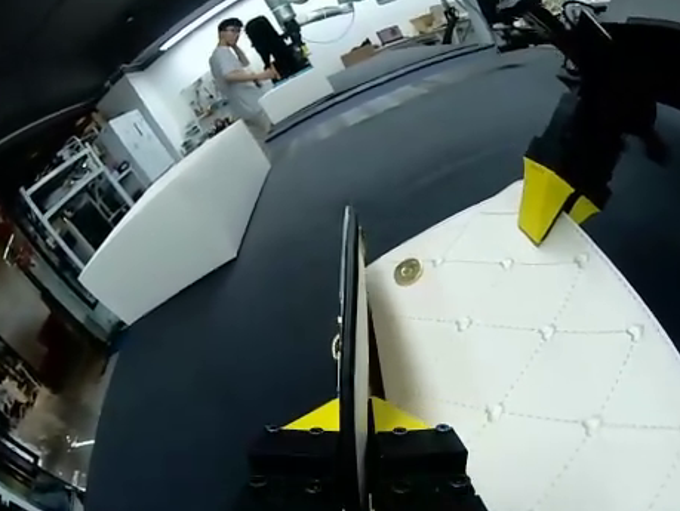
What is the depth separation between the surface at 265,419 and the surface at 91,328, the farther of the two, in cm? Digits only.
220.6
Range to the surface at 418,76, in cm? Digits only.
89.9
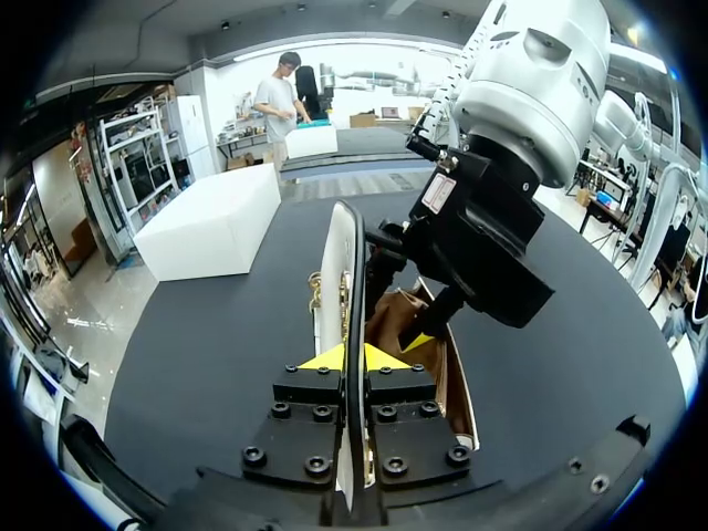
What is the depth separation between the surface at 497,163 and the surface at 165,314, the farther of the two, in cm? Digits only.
27.4
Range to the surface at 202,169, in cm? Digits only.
355.6
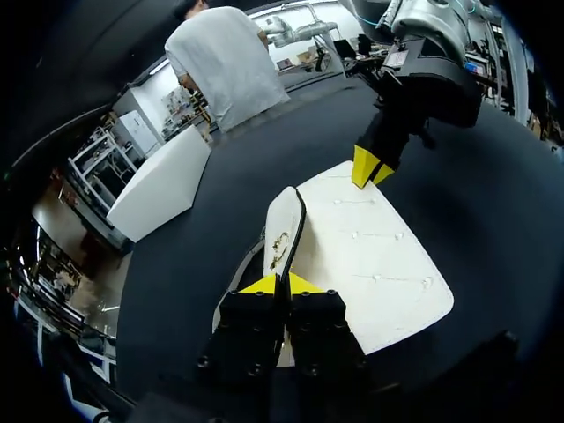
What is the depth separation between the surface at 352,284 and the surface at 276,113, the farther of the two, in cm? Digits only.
61.2
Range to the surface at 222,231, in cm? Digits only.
34.0
